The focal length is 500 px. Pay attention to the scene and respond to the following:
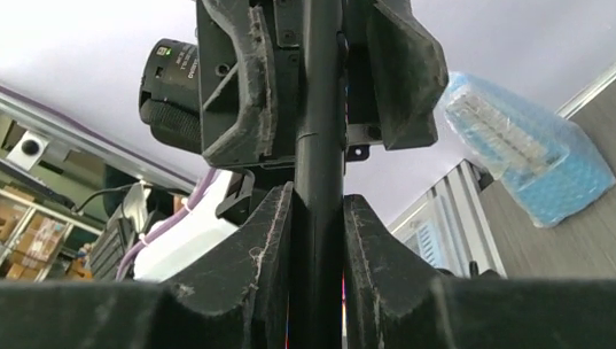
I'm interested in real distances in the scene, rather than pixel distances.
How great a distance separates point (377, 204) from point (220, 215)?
53.8cm

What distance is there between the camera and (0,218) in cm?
375.2

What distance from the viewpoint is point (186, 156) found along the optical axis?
80.4 cm

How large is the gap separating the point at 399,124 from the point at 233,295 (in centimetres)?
11.8

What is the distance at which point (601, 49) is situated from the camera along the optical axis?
2.128 feet

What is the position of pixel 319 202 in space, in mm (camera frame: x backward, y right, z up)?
(-127, 3, -7)

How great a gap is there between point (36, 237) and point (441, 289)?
4.25m

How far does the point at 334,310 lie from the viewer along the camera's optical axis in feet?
0.39

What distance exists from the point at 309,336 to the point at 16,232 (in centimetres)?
420.2

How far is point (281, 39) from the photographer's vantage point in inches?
8.50

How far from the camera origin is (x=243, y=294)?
0.07 m

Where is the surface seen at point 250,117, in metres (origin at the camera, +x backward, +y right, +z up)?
(-0.151, -0.017, 0.017)

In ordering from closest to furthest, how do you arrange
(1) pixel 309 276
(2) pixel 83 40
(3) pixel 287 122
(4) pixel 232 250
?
(4) pixel 232 250 < (1) pixel 309 276 < (3) pixel 287 122 < (2) pixel 83 40

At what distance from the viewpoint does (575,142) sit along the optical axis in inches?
21.35

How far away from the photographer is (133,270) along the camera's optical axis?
0.50 metres

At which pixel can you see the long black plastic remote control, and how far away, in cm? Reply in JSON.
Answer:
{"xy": [321, 157], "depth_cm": 13.0}

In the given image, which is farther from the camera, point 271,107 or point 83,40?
point 83,40

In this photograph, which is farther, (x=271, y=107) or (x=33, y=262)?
(x=33, y=262)
